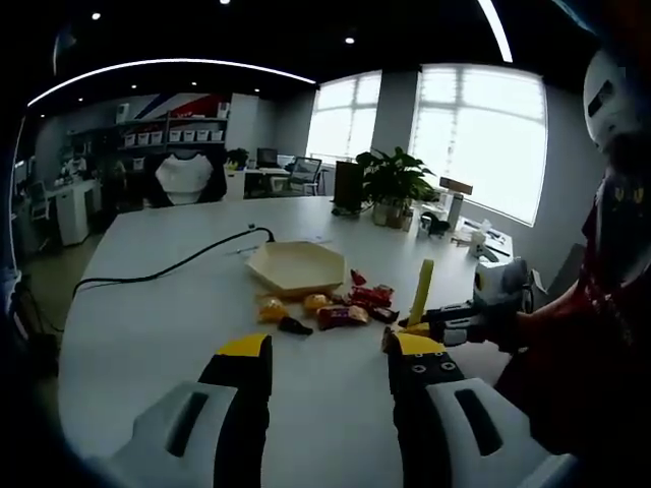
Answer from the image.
Which lies at a shorter distance from the camera: point (294, 224) or point (361, 89)?
point (294, 224)
If you stretched a string from point (361, 89) straight to point (301, 120), how long would it be?
1.65 meters
Which lies at the greater depth: point (158, 208) or point (301, 120)?
point (301, 120)
how far away is point (175, 130) from the camera in this shot
3.15 meters
closer one? point (458, 124) / point (345, 84)
point (458, 124)
What distance is there between point (458, 124) and point (175, 130)?
5.03 meters
